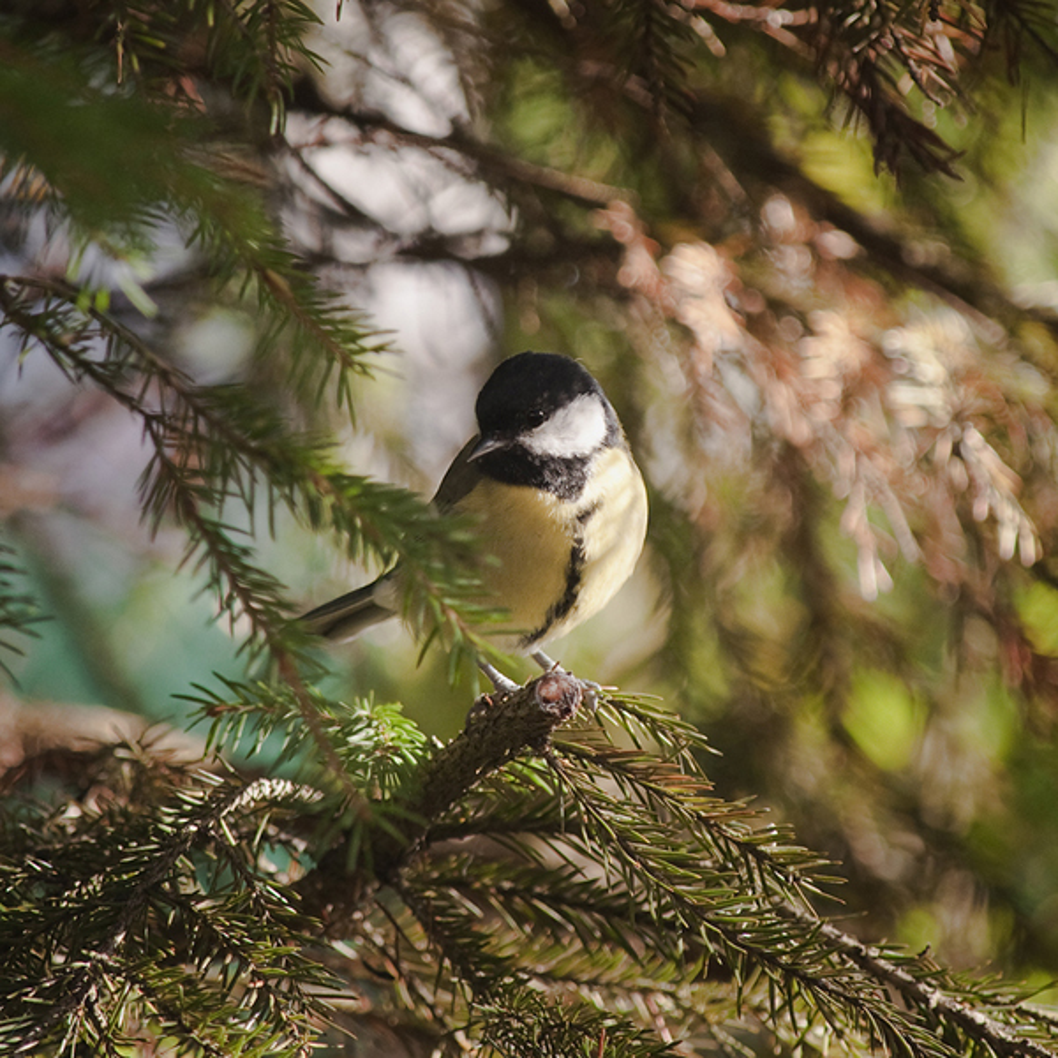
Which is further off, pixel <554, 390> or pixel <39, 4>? pixel <554, 390>
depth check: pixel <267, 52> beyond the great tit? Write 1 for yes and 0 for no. 0
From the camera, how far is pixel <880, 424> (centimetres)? 31.2
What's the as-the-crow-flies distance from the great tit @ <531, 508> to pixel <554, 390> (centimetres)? 3.0
